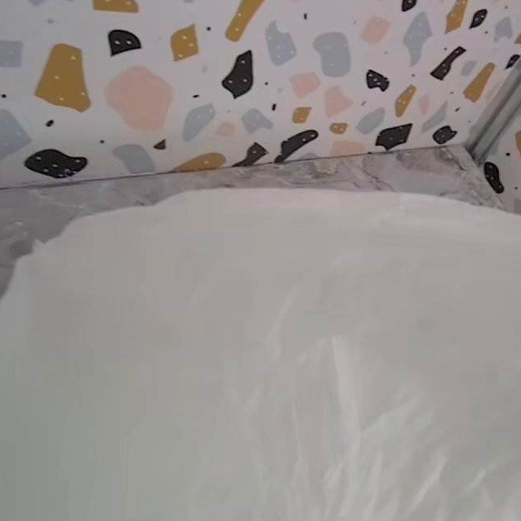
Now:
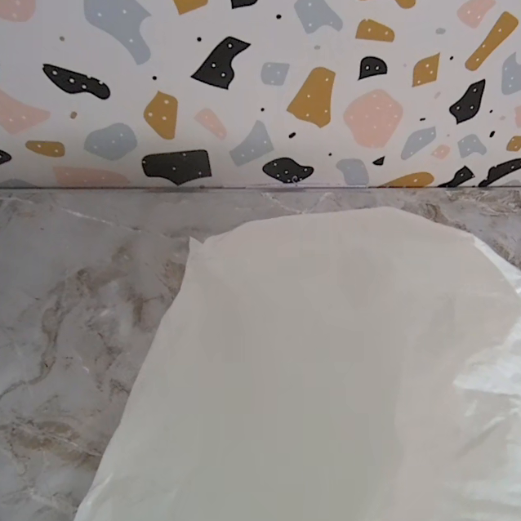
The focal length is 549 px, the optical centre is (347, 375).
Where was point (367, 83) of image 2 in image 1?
[122, 60]
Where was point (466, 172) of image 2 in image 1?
[258, 149]
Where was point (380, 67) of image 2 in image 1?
[132, 41]
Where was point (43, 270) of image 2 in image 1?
out of view
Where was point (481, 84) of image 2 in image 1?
[248, 55]
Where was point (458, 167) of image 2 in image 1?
[248, 144]
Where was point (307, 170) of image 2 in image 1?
[79, 161]
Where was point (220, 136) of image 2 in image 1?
out of view
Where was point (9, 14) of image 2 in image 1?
out of view
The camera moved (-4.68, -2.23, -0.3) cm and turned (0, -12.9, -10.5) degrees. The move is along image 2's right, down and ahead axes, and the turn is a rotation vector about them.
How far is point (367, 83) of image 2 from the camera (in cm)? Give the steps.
Match in image 1: (122, 60)
Lens distortion: small, but non-square pixels can throw off triangulation
Depth ~ 44.3 cm
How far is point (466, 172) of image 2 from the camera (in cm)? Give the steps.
Match in image 1: (258, 149)
Lens distortion: small, but non-square pixels can throw off triangulation
Depth ~ 57.7 cm
